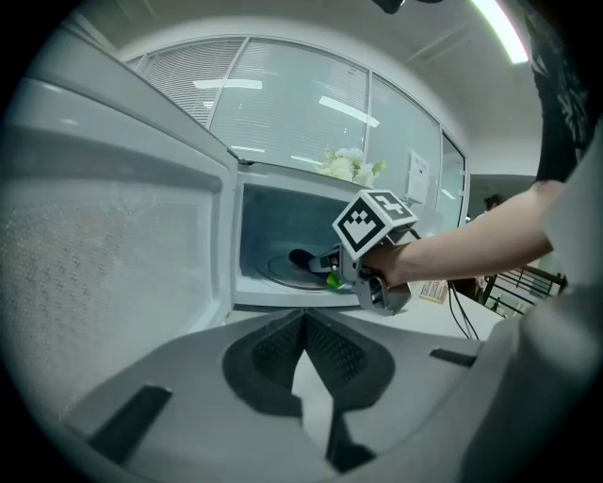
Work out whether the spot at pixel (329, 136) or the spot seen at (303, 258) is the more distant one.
The spot at pixel (329, 136) sits farther back.
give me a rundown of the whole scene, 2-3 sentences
A microwave with its door swung open to the left sits on a white table, with white flowers visible above it. From the right, a person's bare forearm holds a gripper topped with a black-and-white marker cube, its tips inside the microwave near a green item. The camera's own dark gripper fingers fill the bottom, and glass partitions with blinds are in the background.
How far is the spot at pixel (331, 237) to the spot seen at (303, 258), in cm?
Close to 21.8 cm.
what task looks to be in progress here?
Someone is using a hand-held gripper to put something into, or take it out of, an open microwave.
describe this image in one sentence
A fisheye view of an open microwave on a white table, with a person's arm reaching a marker-topped gripper into it.
